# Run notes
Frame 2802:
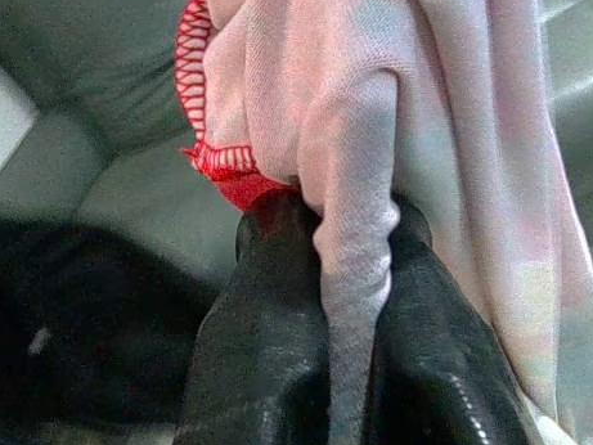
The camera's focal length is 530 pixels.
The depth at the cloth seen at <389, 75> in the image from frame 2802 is 0.064 m.
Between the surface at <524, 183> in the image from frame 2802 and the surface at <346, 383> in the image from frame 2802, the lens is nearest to the surface at <346, 383> in the image from frame 2802.
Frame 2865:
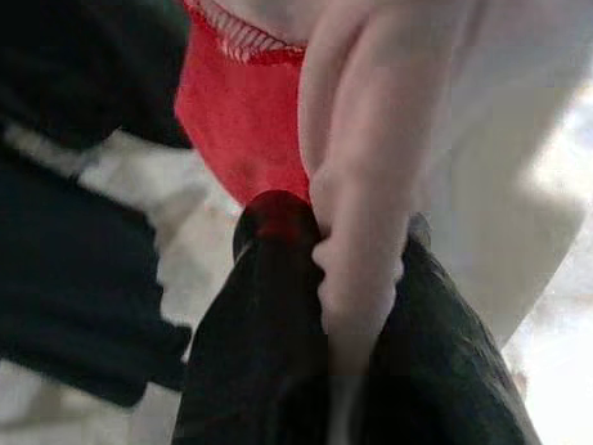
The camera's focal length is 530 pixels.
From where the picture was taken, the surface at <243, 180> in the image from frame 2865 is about 0.131 m away.
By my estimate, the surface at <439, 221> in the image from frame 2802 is 0.088 m from the camera.
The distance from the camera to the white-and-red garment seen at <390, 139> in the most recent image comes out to 0.060 m.
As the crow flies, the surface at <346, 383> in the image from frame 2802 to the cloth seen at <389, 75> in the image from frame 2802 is 0.038 m.
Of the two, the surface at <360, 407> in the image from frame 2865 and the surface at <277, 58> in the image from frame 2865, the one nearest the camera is the surface at <360, 407> in the image from frame 2865.
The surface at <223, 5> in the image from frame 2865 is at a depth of 0.093 m.
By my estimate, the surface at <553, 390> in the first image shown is 0.113 m from the camera.
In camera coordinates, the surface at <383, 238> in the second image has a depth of 0.062 m.
